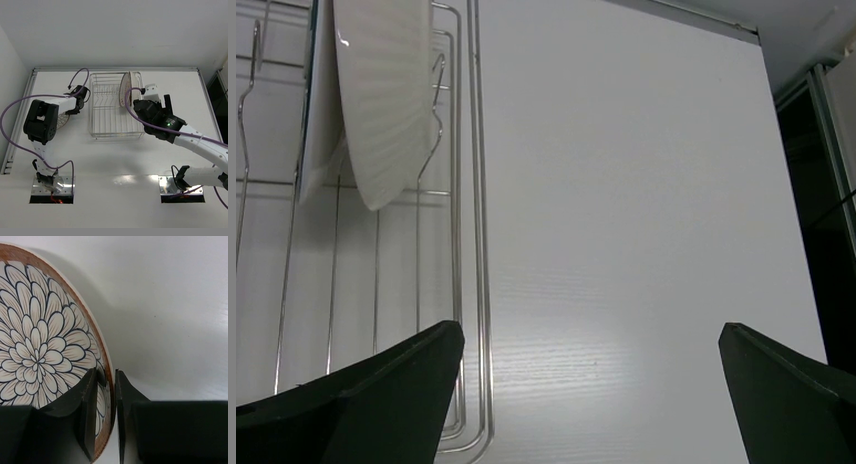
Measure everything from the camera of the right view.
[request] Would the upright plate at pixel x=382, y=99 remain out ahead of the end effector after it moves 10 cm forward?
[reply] Yes.
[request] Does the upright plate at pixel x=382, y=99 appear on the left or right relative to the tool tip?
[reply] Left.
